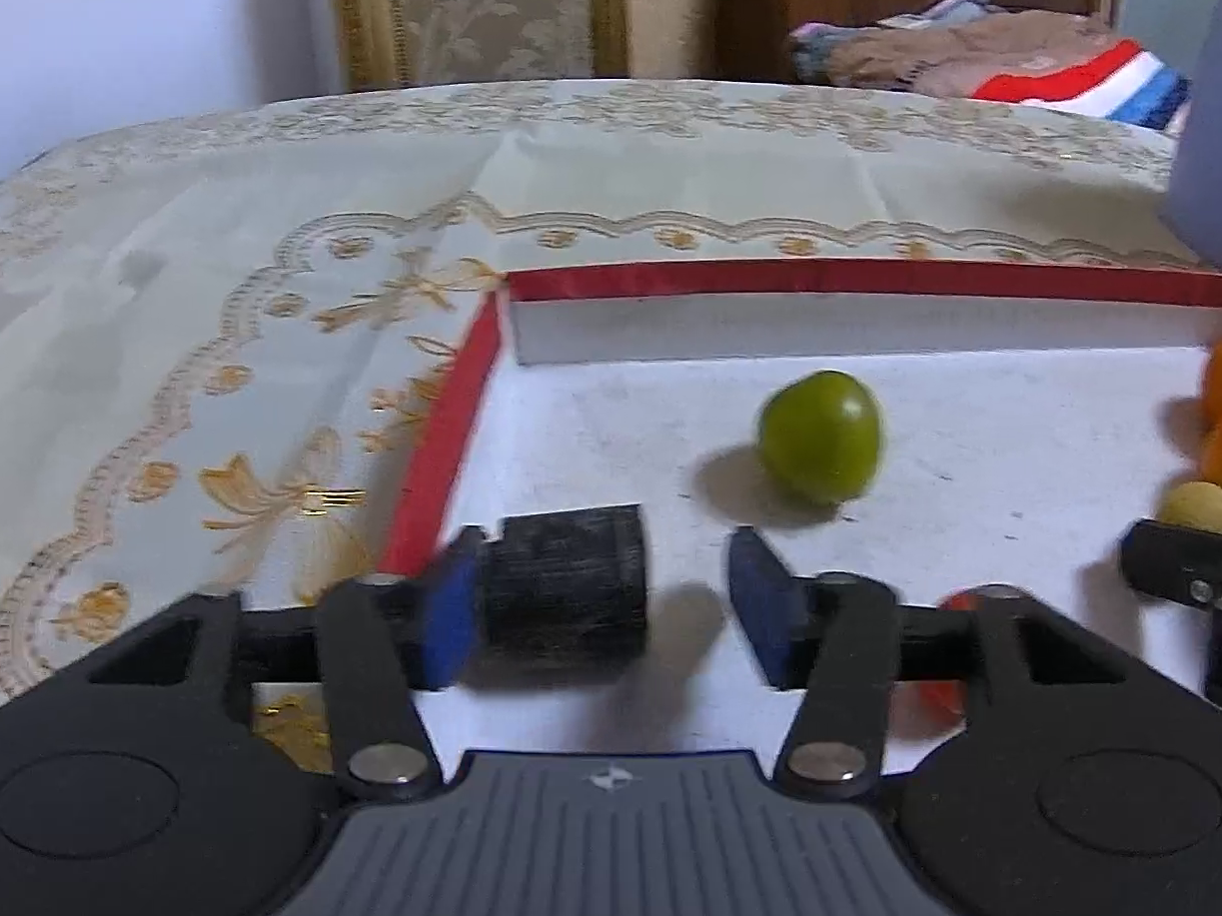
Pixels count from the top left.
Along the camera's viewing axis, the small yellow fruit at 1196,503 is 15.4cm out.
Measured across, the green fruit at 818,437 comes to 3.3cm.
